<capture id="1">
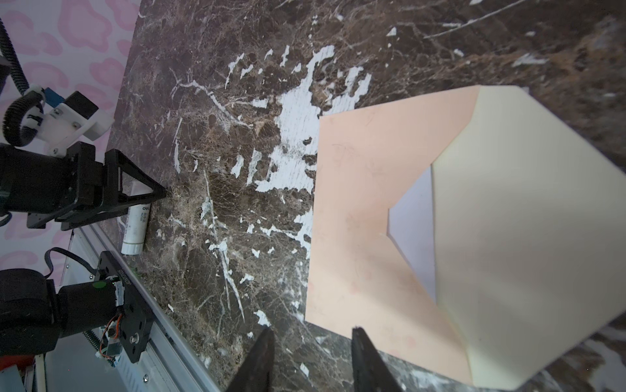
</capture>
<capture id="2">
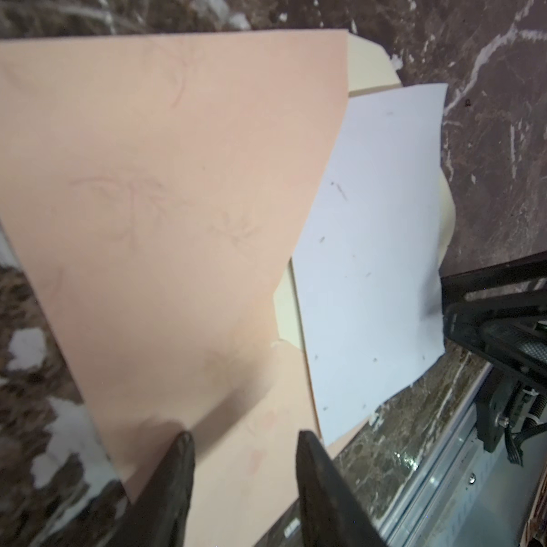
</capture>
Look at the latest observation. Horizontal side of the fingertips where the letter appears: right
